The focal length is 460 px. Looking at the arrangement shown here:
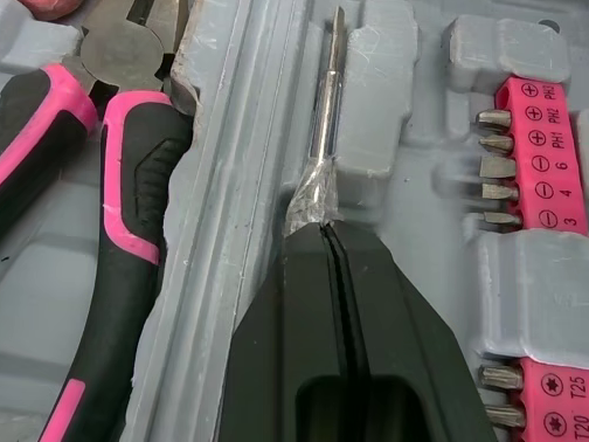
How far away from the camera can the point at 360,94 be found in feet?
0.406

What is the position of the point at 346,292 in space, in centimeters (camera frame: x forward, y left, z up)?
(7.0, -0.8, -1.1)

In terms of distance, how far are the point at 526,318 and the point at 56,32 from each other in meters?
0.146

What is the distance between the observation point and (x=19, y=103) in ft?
0.370

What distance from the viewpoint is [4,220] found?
107 mm

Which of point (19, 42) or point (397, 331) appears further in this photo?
point (19, 42)

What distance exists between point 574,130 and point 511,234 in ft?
0.135

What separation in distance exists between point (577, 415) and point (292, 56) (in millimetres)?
109

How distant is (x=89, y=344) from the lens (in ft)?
0.321

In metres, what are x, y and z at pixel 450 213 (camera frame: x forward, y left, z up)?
(0.121, -0.041, 0.002)

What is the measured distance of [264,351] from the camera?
6.3cm

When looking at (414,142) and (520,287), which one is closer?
(520,287)

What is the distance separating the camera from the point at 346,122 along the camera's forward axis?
0.120m

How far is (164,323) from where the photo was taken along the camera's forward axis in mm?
99

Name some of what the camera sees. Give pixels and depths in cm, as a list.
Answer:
- slim screwdriver (325,104): 12.4 cm
- pink-handled pliers (116,152): 10.9 cm

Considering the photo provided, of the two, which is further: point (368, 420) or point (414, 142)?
point (414, 142)

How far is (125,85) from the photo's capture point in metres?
0.120

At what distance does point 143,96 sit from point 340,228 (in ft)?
0.209
